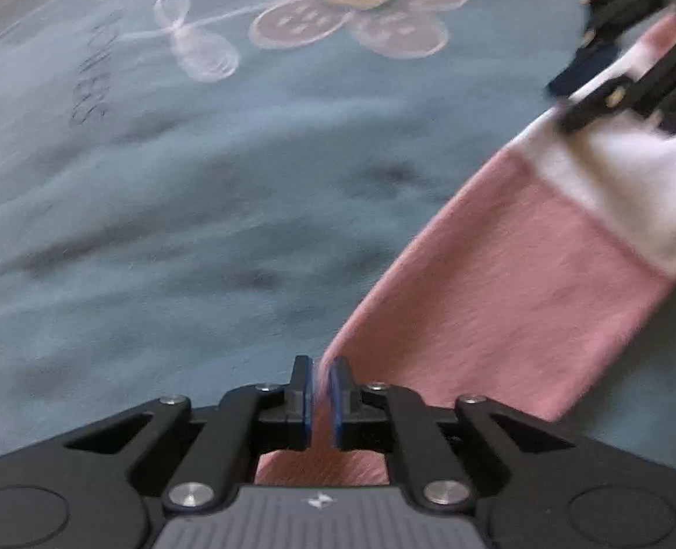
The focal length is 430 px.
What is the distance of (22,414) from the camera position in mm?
175

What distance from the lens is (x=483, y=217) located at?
0.196 meters

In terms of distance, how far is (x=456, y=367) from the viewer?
0.569 feet

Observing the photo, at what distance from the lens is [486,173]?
202 mm

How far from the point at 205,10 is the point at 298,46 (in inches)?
3.88

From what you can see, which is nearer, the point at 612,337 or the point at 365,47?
the point at 612,337

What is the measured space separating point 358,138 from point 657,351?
0.197m

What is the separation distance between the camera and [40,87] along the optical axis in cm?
26.5

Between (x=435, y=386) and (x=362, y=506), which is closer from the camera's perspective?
(x=362, y=506)

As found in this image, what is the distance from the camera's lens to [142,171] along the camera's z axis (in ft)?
0.735

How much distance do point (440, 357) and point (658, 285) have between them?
0.128m

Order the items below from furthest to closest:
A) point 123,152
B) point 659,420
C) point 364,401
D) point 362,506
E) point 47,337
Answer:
point 123,152
point 47,337
point 659,420
point 364,401
point 362,506

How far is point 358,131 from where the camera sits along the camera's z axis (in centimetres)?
22.7

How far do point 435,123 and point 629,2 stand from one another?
0.451 ft

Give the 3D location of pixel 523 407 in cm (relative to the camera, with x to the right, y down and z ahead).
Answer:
(8.0, 5.7, 16.9)

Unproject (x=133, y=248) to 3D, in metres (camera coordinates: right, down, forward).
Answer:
(-0.106, -0.013, 0.206)

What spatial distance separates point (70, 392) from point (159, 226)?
0.323 feet

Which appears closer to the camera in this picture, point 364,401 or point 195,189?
point 364,401

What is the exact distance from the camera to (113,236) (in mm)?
210

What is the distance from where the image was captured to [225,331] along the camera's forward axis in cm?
19.0

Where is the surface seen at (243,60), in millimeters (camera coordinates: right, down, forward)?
(-61, -140, 254)

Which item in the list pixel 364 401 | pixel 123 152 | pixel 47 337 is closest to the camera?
pixel 364 401

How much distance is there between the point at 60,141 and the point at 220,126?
120 mm
